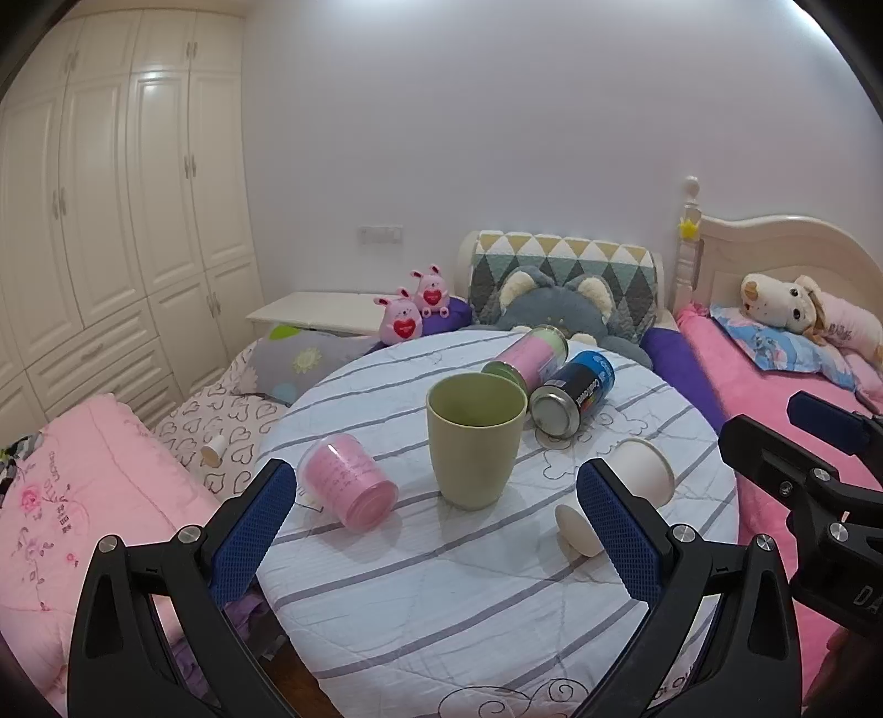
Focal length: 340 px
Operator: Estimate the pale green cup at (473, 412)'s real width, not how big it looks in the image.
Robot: That'd be about 6.9 cm.
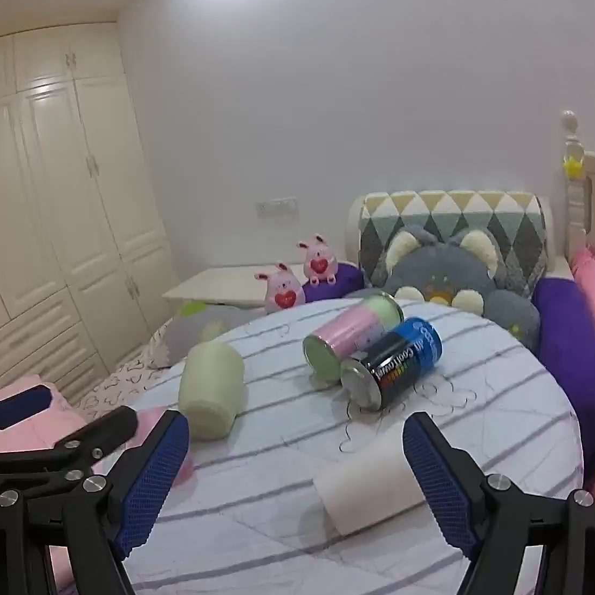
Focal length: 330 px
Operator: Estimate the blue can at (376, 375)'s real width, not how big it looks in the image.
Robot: That'd be about 6.1 cm.
